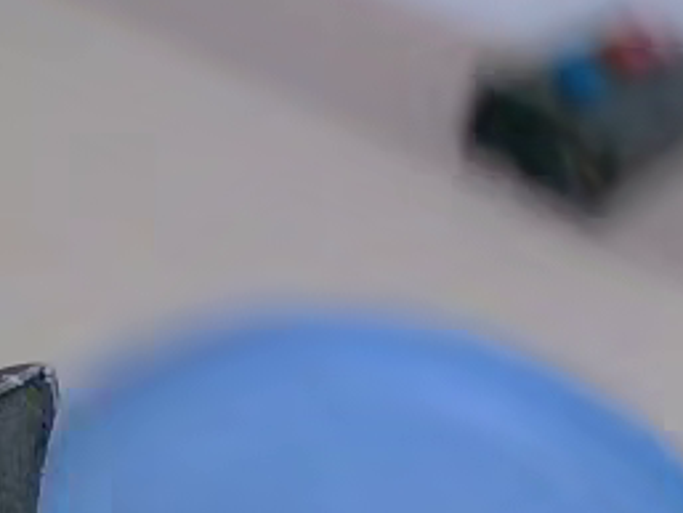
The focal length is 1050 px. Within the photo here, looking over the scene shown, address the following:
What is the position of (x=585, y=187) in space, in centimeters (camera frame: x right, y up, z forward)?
(11.0, 3.1, 47.9)

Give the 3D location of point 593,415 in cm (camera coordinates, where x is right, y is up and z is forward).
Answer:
(7.8, -4.9, 32.1)

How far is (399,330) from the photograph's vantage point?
33.4cm

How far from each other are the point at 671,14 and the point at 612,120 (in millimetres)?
161

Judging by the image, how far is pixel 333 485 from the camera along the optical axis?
284mm

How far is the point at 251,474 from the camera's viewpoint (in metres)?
0.279

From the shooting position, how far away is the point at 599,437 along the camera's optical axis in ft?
1.040

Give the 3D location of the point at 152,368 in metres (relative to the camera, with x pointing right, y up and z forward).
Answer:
(-0.053, -0.032, 0.293)

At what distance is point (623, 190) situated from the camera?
1.602 feet

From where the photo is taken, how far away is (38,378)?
10.0 cm

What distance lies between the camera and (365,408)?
1.022ft

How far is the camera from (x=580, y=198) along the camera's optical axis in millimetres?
482

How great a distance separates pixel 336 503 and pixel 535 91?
0.927 feet

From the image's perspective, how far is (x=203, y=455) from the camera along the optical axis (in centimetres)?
27.8
